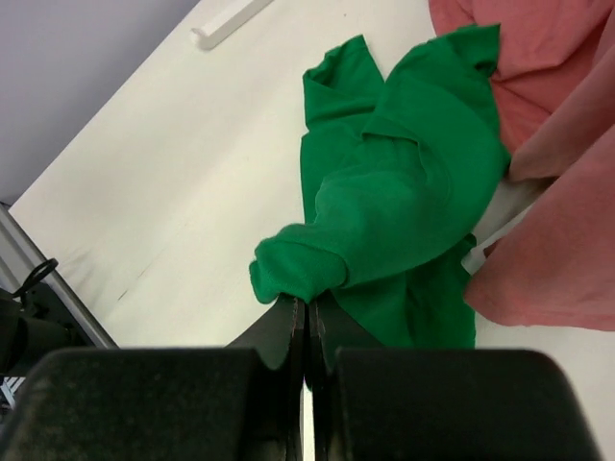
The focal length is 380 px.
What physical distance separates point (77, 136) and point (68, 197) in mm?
110

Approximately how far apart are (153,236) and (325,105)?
26.6 cm

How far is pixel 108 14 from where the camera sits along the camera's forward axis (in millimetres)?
566

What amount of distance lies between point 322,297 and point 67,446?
9.1 cm

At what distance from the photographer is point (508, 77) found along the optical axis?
1.221ft

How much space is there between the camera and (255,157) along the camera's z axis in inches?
18.54

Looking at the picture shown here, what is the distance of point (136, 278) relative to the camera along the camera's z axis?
0.454 meters

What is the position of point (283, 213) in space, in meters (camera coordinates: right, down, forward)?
(-0.031, -0.024, 0.428)

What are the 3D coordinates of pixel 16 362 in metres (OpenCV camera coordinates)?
(-0.295, 0.128, 0.372)

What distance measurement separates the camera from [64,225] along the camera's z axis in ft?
1.712

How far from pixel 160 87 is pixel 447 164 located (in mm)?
454

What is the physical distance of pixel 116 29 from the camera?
0.585 m

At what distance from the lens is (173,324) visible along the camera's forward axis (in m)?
0.416

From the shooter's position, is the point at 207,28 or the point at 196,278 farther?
the point at 207,28

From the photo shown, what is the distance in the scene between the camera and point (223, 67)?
0.548m

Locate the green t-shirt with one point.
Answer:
(404, 192)

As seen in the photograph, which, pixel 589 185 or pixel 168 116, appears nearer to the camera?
pixel 589 185

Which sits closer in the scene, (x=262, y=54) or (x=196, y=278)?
(x=196, y=278)
